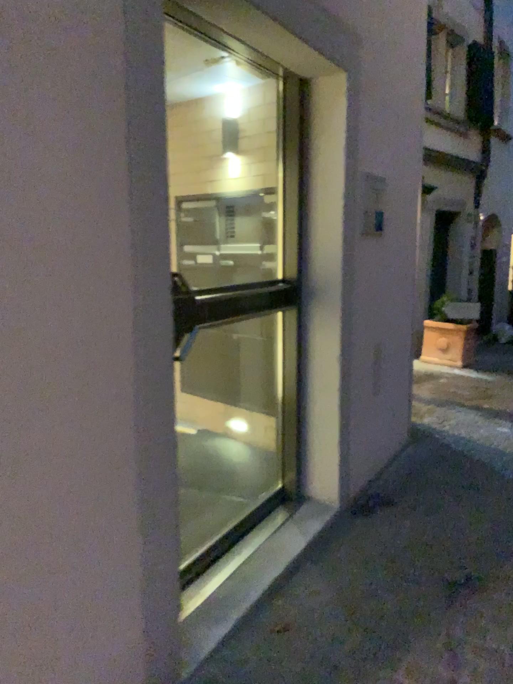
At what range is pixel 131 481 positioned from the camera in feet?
4.75

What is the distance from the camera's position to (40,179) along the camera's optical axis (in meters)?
1.13

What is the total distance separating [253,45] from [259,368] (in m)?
1.51

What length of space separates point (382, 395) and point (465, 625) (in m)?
1.42

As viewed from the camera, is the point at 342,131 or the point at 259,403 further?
the point at 259,403

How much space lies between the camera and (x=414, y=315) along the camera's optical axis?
3.95m

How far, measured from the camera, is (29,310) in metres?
1.14

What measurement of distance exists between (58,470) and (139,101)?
866 millimetres

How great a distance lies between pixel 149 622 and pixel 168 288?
92 cm

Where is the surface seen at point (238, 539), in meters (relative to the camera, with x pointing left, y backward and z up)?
(0.08, -2.51, -0.89)

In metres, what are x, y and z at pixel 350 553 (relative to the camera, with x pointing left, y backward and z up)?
(-0.42, -2.55, -0.97)

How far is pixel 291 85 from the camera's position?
2613mm

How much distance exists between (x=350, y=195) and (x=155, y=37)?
1478 mm

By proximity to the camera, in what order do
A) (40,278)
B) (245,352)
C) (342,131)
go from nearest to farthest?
(40,278)
(342,131)
(245,352)

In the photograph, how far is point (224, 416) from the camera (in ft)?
13.2

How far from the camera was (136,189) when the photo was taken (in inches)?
54.8

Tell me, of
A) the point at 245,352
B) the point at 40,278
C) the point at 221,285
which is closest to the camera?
the point at 40,278

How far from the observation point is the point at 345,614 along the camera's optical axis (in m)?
2.12

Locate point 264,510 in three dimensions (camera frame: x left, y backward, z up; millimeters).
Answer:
(-43, -2750, -839)

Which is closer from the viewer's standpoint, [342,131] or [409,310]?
[342,131]

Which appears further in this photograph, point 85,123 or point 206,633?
point 206,633

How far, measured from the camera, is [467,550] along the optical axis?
2.61 m

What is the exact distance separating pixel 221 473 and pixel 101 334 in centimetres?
221
